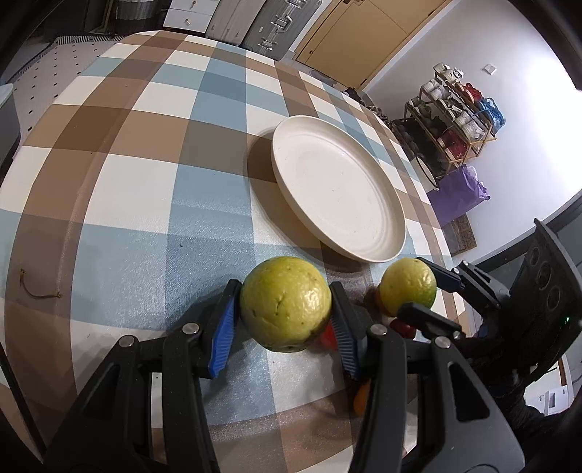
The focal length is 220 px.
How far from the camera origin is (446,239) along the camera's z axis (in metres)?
1.48

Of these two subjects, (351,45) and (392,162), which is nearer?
(392,162)

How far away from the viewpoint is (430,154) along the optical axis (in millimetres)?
1584

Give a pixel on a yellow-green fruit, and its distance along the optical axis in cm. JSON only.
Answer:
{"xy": [286, 303], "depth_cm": 9.7}

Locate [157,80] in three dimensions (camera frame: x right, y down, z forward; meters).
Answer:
(-0.176, -0.206, 0.222)

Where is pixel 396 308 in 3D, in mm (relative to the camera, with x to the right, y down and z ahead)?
(107, 77, 187)

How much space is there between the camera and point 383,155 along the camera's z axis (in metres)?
0.47

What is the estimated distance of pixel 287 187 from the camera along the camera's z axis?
0.20 metres

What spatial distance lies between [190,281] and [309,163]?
0.669 ft

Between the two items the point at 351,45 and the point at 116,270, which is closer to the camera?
the point at 116,270

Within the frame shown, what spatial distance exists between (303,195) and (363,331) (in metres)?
0.19

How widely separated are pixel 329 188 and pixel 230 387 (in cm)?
24.4

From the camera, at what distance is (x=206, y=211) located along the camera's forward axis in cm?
18.3

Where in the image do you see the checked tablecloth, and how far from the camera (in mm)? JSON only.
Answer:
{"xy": [127, 175], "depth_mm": 155}

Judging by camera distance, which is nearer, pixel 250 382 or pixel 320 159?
pixel 250 382

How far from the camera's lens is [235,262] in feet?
0.58

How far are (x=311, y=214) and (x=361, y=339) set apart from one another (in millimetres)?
180

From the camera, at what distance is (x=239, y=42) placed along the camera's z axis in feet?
4.45

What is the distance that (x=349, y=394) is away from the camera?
0.548 feet
